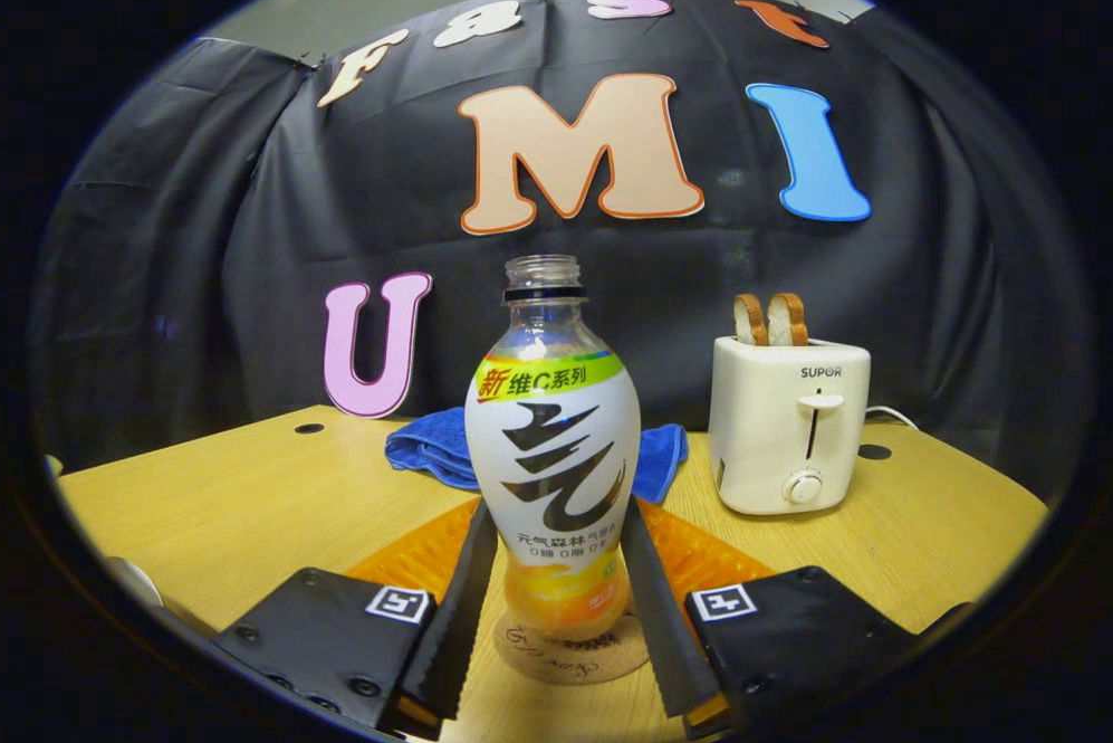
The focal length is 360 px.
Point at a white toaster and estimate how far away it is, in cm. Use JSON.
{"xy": [787, 390], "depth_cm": 24.7}
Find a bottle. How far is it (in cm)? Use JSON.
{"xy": [548, 410], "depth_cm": 9.2}
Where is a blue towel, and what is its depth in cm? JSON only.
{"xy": [424, 446], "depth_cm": 43.8}
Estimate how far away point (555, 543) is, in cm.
10.3
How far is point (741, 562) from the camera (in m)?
0.084
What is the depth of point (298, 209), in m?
0.767
